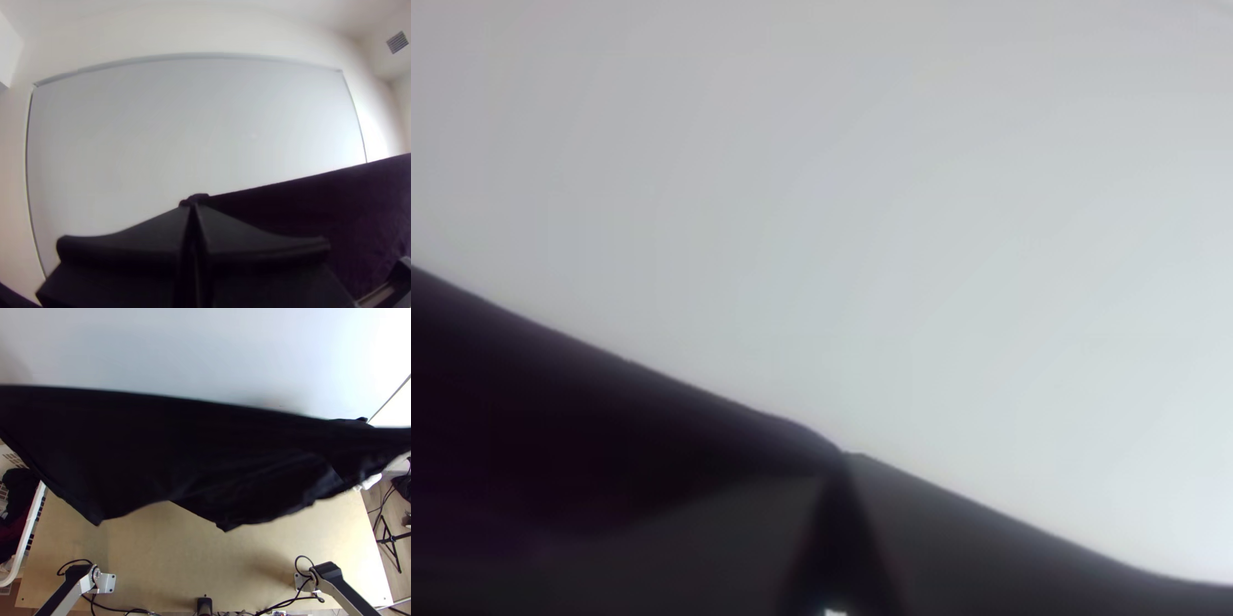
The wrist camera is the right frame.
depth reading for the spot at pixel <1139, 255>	73.4 cm
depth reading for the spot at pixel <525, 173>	90.7 cm
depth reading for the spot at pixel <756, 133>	84.5 cm
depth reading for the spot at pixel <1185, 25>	76.0 cm
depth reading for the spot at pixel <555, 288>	86.9 cm
